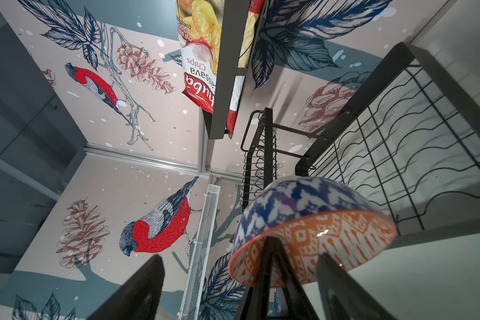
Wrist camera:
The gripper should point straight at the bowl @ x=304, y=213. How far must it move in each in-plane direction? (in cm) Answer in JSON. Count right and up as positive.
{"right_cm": 3.5, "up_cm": 2.1}
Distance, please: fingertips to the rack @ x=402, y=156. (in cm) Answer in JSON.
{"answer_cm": 37.4}
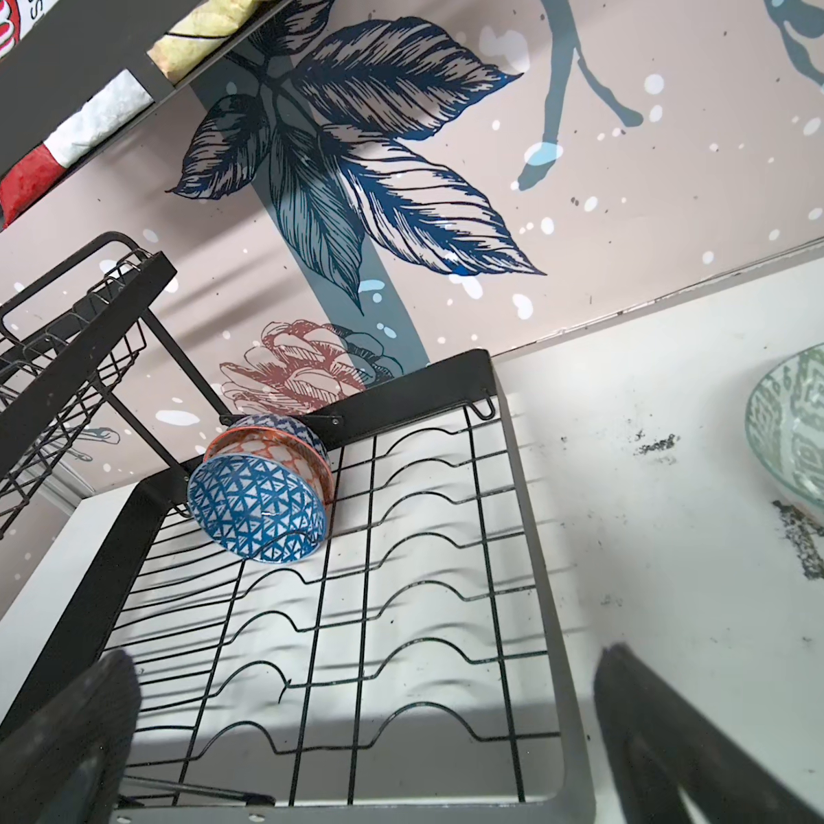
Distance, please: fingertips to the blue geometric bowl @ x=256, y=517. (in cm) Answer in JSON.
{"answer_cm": 30.6}
